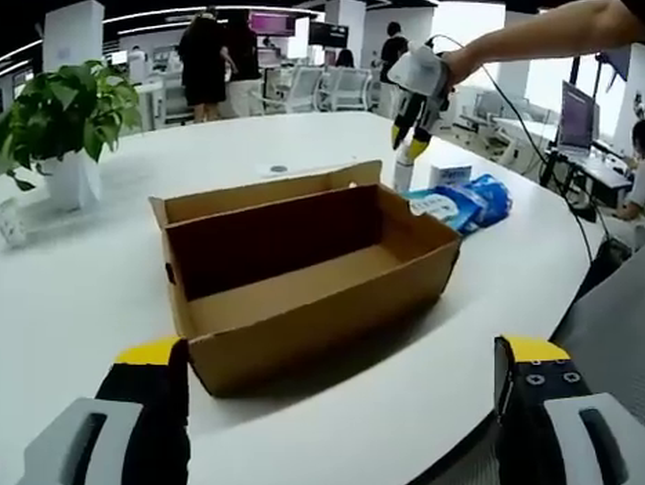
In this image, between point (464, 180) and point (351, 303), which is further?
point (464, 180)

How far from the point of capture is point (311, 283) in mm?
358

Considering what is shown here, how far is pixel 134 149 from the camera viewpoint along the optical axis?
2.469 feet

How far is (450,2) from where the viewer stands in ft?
12.88

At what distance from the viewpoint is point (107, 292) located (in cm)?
30.6

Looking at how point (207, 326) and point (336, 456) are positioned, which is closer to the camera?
point (336, 456)

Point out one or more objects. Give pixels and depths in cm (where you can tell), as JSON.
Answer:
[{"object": "potted plant", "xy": [64, 133]}, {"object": "shoe box", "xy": [305, 278], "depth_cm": 36.4}, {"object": "white tabletop", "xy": [43, 312]}]

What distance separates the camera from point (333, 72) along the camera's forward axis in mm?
2841

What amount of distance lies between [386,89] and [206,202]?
3.70 metres

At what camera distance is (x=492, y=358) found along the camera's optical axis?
0.27 meters

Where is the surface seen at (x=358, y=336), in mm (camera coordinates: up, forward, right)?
(-95, 283, 35)

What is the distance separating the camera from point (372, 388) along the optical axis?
0.25 meters

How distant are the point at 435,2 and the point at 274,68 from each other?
4.01 metres

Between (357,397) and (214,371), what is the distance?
0.415 ft

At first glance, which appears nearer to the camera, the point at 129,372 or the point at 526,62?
the point at 129,372

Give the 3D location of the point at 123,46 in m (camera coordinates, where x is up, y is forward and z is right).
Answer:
(3.988, 4.087, -4.421)

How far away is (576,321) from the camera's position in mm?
274

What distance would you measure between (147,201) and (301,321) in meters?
0.45
